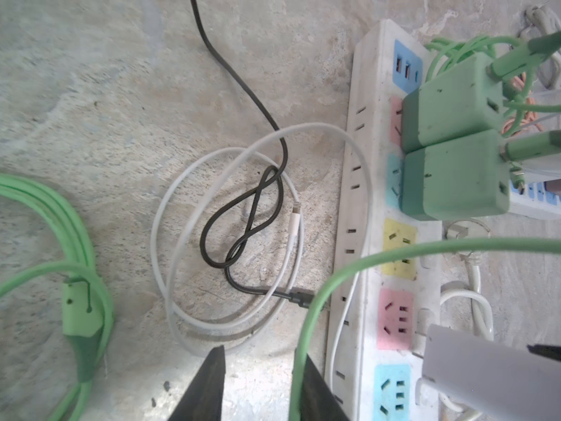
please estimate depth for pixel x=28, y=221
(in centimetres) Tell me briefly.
From the lens, pixel x=28, y=221 is about 9.1 centimetres away.

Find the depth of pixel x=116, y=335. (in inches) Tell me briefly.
Pixel x=116, y=335 appears at a camera distance of 4.0 inches.

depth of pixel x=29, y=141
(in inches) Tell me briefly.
Pixel x=29, y=141 has a depth from the camera of 3.8 inches.

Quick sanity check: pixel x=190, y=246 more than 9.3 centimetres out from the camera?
yes

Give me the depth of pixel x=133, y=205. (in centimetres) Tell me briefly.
The range from the camera to pixel x=133, y=205 is 11.3 centimetres.

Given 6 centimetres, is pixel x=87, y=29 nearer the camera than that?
no

